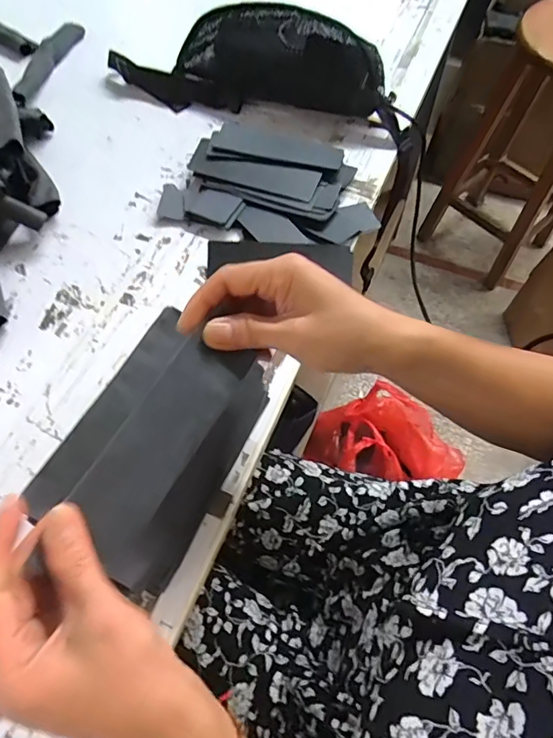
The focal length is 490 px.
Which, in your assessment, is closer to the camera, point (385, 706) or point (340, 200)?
point (385, 706)

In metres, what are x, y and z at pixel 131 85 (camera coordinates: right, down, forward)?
(-0.201, -0.393, 0.668)

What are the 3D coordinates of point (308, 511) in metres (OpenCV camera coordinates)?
(0.036, 0.160, 0.545)

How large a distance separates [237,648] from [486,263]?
1.394 metres

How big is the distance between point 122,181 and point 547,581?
57.9cm

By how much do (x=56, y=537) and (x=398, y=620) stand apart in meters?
0.211

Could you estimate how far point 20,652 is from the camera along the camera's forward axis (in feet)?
0.715

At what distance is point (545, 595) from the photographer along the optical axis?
24.6 centimetres

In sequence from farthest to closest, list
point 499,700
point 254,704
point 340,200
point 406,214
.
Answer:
point 406,214 → point 340,200 → point 254,704 → point 499,700

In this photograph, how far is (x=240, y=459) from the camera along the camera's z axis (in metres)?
0.420

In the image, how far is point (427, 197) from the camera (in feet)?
5.518

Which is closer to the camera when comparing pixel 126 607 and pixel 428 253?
pixel 126 607

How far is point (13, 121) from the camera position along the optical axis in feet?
1.702

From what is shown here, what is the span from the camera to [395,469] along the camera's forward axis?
91.9cm

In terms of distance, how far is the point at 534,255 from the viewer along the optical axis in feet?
4.895

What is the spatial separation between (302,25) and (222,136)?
18.2 cm

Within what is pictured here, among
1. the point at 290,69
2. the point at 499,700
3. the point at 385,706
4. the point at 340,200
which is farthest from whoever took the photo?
the point at 290,69

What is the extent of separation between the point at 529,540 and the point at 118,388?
28.7cm

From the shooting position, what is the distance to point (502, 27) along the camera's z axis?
50.34 inches

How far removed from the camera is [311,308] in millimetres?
300

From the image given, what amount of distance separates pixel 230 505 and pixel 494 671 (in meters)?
0.219

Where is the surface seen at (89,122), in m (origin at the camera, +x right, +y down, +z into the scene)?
(-0.248, -0.326, 0.637)

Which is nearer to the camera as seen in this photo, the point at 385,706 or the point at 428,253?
the point at 385,706
